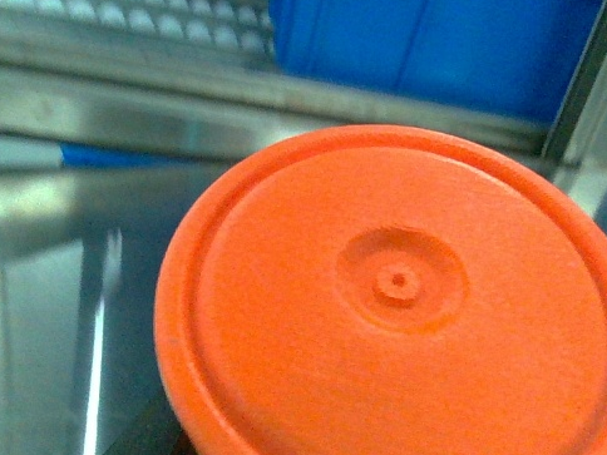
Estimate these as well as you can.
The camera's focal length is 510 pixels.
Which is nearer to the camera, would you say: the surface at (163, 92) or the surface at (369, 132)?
The surface at (369, 132) is nearer.
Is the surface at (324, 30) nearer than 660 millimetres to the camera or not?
yes
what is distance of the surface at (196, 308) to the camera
Maybe 61 millimetres.
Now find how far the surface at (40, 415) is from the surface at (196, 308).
Best guess: 236 millimetres.
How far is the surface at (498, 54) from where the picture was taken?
Depth: 530 millimetres.
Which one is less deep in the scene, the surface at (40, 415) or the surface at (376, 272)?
It's the surface at (376, 272).
